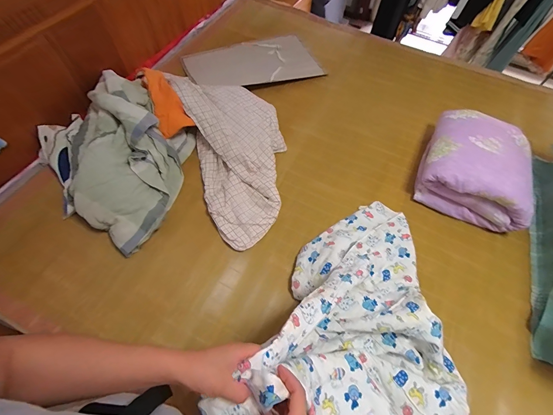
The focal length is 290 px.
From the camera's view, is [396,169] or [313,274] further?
[396,169]

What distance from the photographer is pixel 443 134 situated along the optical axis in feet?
3.120

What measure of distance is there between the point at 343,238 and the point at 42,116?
1025mm

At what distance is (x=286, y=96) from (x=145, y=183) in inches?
25.98

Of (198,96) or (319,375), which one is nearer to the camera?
(319,375)

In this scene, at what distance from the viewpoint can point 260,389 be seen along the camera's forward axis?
1.258 feet

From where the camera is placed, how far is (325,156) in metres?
1.041

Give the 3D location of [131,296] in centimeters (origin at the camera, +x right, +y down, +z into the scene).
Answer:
(-39.1, 23.8, 77.0)

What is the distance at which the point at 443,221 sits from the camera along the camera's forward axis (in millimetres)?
939

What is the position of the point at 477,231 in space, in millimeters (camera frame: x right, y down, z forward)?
(634, 74, 914)

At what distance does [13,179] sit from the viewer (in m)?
0.899

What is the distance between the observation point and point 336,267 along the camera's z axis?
0.761m

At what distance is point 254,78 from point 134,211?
32.02 inches

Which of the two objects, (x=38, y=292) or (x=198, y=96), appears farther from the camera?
(x=198, y=96)

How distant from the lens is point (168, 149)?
0.928 metres

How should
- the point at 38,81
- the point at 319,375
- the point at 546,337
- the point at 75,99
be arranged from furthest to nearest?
the point at 75,99 → the point at 38,81 → the point at 546,337 → the point at 319,375

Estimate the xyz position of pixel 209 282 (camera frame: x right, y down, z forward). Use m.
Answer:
(-0.187, 0.210, 0.805)

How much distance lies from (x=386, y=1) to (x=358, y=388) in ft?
6.190

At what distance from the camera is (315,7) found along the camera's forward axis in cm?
189.1

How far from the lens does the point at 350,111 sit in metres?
1.123

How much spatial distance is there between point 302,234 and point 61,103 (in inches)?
35.62

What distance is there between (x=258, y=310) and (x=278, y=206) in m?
0.310

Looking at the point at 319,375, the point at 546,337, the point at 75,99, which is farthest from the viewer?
the point at 75,99
